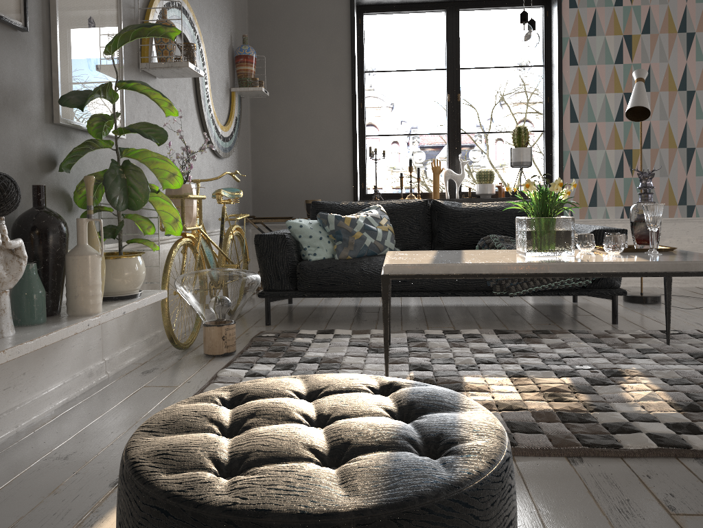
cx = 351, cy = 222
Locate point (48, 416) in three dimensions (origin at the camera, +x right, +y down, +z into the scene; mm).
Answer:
(-1110, 709, 2225)

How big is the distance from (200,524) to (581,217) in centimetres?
501

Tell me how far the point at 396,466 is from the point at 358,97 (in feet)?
16.2

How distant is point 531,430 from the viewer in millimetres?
1948

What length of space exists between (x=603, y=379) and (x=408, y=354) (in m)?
0.90

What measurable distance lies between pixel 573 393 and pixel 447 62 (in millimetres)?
3842

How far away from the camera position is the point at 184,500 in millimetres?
874

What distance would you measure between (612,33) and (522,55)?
3222 centimetres

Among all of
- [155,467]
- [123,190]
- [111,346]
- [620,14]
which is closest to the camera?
[155,467]

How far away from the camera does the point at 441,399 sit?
1.26m

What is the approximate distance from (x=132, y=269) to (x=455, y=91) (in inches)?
153

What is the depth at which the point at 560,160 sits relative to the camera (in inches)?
207

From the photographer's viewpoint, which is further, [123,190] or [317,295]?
[317,295]

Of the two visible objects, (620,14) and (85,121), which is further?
(620,14)

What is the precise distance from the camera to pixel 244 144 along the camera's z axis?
534cm

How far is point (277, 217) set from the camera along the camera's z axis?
16.8ft

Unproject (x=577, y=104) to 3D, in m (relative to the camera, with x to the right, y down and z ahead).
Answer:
(1.97, -1.02, 5.28)

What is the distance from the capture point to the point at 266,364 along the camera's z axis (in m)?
2.86

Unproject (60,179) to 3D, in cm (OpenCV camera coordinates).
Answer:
(-116, -17, 242)

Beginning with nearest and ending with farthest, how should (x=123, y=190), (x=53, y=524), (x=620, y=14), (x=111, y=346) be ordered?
(x=53, y=524) < (x=123, y=190) < (x=111, y=346) < (x=620, y=14)

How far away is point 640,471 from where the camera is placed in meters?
1.68

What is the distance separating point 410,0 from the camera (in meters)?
5.47

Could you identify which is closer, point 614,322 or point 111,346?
point 111,346
